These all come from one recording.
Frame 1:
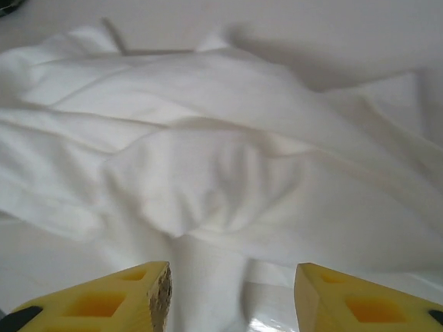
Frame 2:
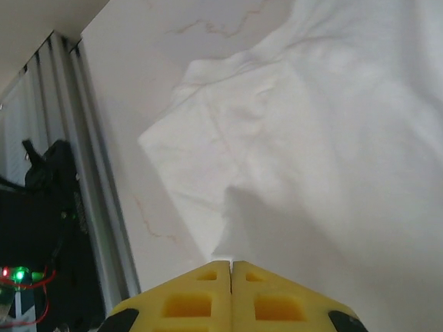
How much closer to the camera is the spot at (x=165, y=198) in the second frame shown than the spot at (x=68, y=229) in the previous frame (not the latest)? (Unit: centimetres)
4.2 centimeters

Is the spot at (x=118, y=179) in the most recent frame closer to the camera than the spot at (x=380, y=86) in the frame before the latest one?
no

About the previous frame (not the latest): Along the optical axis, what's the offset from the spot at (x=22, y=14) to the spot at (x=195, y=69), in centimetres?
approx. -23.1 centimeters

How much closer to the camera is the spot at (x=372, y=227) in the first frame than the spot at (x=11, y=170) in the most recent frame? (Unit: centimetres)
21.7 centimeters

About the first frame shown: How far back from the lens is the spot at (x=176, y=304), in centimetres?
approx. 22.6 centimeters

